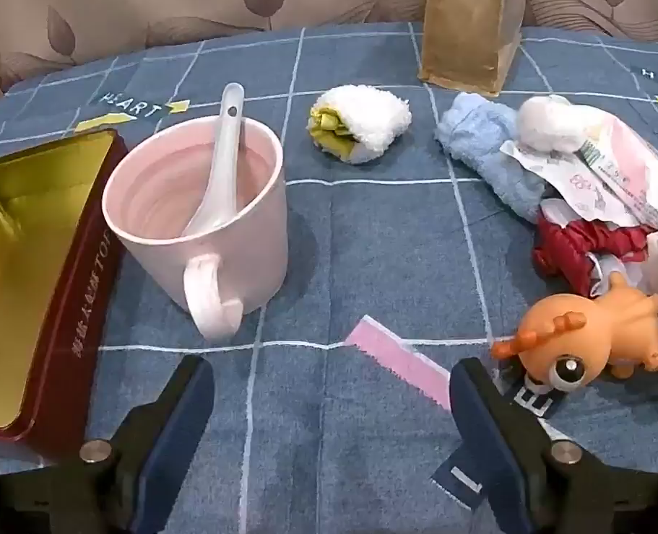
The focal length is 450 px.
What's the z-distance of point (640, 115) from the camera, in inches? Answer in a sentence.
In camera coordinates, point (640, 115) has a depth of 13.2 inches.
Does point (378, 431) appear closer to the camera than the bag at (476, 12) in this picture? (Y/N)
Y
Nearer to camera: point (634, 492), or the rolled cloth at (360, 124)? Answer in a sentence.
Between point (634, 492) and the rolled cloth at (360, 124), the one that comes first in depth is point (634, 492).
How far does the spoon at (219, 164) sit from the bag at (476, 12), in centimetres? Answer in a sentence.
The spoon at (219, 164) lies at a distance from the bag at (476, 12) of about 24.4 centimetres.
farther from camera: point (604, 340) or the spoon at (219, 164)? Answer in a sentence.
Between point (604, 340) and the spoon at (219, 164), the greater distance from the camera belongs to the spoon at (219, 164).
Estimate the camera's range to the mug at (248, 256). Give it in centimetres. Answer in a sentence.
The z-distance from the camera to the mug at (248, 256) is 20.6 centimetres.
